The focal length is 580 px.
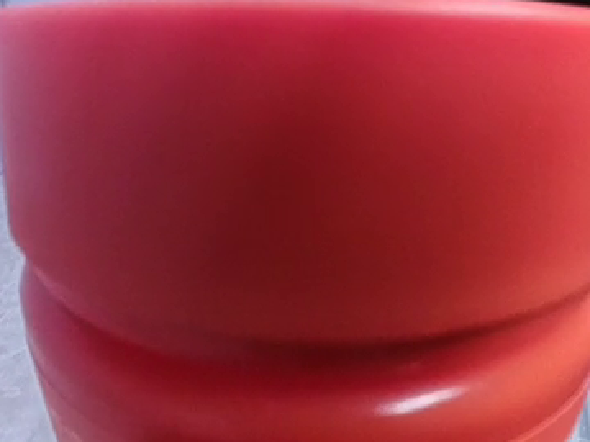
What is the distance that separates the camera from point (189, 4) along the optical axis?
0.04 m

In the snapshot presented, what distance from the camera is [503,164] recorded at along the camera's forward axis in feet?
0.13

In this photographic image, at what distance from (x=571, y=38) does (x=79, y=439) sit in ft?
0.18

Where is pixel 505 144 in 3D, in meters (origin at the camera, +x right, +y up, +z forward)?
(0.015, 0.005, 0.038)

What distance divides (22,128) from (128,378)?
23 millimetres

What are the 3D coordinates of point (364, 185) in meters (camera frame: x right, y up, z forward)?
(0.005, 0.002, 0.038)

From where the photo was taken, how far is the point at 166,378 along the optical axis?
46mm

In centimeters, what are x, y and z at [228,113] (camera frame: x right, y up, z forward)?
(-0.4, 0.7, 3.7)

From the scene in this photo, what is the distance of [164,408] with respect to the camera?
46mm

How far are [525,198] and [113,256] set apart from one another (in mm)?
31

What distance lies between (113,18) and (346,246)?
22 mm

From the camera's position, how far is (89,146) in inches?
1.61

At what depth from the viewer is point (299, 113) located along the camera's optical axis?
0.119ft

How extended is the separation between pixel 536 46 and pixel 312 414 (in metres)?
0.03

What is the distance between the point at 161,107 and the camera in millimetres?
38

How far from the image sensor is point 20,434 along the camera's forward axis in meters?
0.38

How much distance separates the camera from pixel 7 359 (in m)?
0.46
